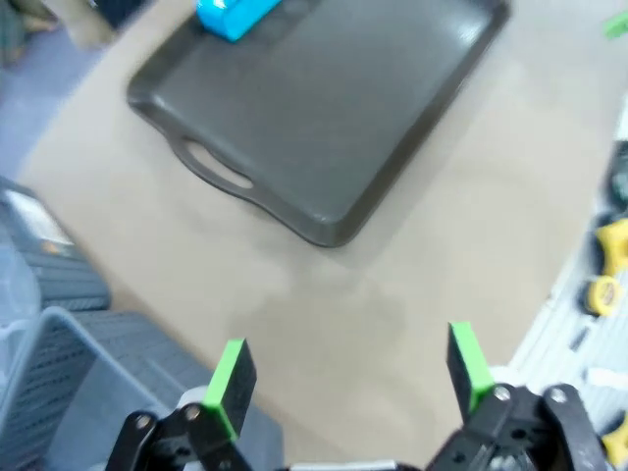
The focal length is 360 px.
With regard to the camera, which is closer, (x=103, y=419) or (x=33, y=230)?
(x=33, y=230)

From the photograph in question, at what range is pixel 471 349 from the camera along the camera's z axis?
110mm

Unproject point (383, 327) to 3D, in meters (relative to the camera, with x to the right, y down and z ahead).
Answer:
(0.063, 0.081, 0.327)

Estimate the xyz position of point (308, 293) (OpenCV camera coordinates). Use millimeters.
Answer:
(-7, 49, 328)

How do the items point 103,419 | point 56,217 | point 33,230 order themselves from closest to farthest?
point 33,230, point 103,419, point 56,217

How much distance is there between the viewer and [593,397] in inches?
17.77

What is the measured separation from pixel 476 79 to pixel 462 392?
0.358m

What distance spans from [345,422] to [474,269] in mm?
198

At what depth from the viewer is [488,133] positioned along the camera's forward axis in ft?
1.120

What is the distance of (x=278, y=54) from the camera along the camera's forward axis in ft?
1.122

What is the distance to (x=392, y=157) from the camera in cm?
33.1

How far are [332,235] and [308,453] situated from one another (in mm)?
220

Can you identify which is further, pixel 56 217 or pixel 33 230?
pixel 56 217

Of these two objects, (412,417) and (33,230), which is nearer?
(33,230)

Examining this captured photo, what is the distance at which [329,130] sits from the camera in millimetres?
336

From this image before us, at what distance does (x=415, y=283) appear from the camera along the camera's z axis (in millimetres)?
330

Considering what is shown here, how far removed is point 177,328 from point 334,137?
0.789 ft

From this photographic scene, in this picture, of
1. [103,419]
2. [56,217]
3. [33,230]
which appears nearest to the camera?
[33,230]

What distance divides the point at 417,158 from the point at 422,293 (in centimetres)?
13.3

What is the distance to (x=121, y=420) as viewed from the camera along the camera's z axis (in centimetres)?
30.9

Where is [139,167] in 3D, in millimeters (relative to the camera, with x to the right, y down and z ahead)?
(-185, -77, 336)

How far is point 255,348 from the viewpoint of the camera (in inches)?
12.77

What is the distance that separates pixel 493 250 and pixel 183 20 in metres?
0.410
